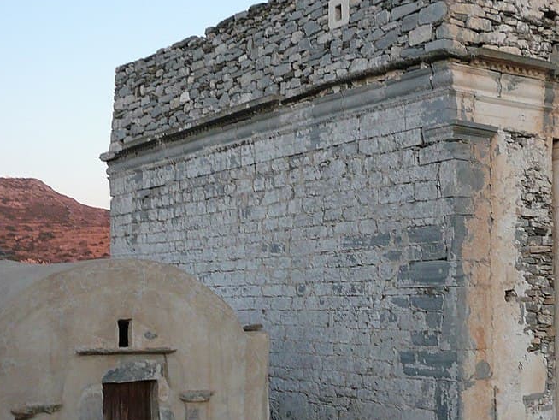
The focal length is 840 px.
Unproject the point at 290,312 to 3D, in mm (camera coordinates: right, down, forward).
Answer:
(141, 1336, 10929)

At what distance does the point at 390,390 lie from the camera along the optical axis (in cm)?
933

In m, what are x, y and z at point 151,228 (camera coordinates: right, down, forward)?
(-2.08, 0.32, 14.05)

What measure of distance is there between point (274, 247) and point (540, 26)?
439 centimetres

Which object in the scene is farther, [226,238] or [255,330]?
[226,238]

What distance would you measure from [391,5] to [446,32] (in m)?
0.97

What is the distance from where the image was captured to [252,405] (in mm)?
8897

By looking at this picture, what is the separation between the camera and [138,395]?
850cm

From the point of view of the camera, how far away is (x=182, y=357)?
8592 mm

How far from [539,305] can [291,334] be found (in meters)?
3.23

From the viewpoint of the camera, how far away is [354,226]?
10.0 meters

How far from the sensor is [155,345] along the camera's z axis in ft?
27.6

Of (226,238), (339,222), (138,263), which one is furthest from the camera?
(226,238)

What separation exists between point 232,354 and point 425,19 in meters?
4.17

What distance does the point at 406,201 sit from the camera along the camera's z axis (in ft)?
30.8

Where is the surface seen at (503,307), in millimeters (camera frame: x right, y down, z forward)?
(2473, 1077, 9096)

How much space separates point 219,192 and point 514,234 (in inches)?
187

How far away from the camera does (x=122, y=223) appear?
1484 centimetres

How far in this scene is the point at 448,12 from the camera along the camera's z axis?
9.03 metres

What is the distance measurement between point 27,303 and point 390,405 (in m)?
4.04

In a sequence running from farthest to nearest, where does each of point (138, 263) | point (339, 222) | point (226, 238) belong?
point (226, 238), point (339, 222), point (138, 263)

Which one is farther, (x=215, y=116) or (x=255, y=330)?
(x=215, y=116)

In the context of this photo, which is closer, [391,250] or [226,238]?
[391,250]
